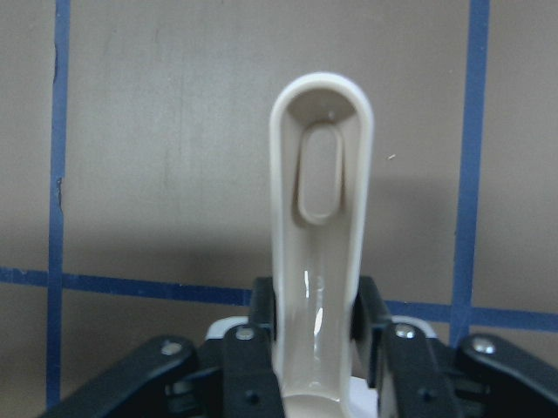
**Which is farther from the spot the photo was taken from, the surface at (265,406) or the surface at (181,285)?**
surface at (181,285)

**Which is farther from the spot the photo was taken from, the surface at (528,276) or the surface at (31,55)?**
surface at (31,55)

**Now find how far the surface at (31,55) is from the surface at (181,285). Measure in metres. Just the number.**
0.180

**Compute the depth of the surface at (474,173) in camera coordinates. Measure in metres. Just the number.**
0.212

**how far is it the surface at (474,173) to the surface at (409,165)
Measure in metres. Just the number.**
0.034

